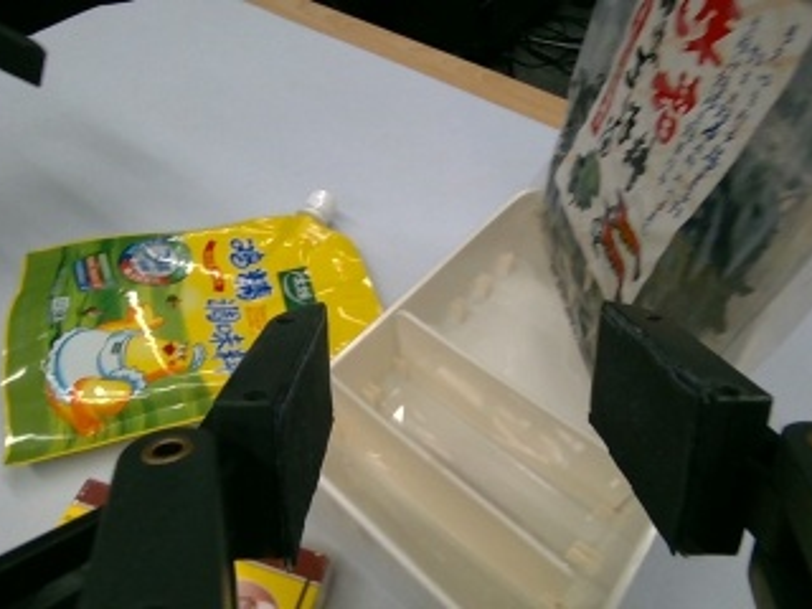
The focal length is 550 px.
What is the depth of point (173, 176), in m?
0.419
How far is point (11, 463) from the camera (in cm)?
26.6
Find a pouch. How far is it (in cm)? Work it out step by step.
Pixel: (168, 315)
Edges: (2, 366), (365, 270)
Apparent size = sqrt((365 - 2)^2 + (366 - 270)^2) = 375 px
Actual size: about 20.3 cm
Depth = focal length * actual size / apparent size = 550 * 20.3 / 375 = 29.8 cm
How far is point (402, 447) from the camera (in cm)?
22.7
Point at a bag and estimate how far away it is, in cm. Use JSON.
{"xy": [716, 153], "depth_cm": 16.8}
